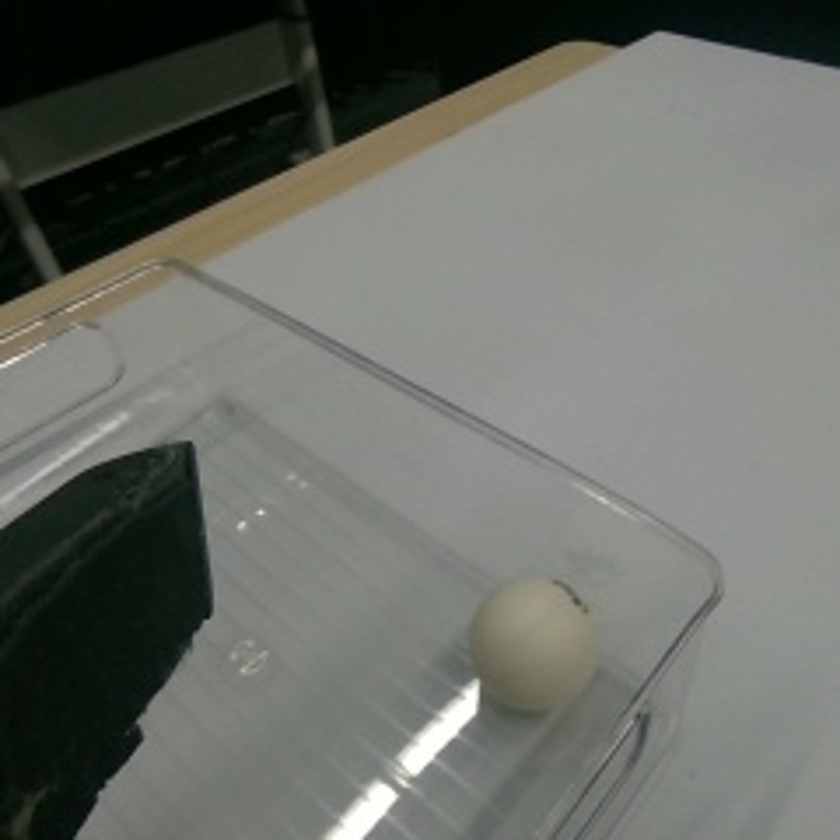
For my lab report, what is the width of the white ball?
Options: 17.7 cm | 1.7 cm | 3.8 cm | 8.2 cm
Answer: 3.8 cm
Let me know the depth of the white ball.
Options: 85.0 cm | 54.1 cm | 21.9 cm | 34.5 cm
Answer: 21.9 cm
